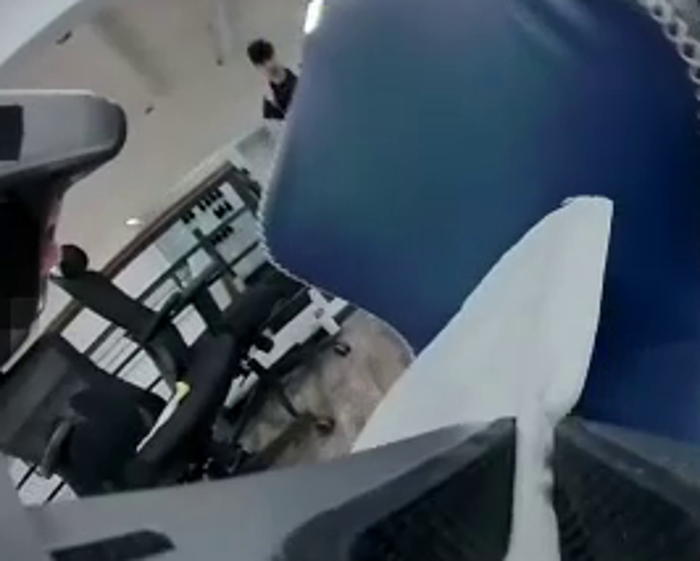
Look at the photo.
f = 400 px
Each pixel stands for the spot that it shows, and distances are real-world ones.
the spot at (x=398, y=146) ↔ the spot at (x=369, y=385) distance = 1.23 meters
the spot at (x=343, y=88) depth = 0.33 meters
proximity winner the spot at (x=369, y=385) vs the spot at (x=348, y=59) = the spot at (x=348, y=59)
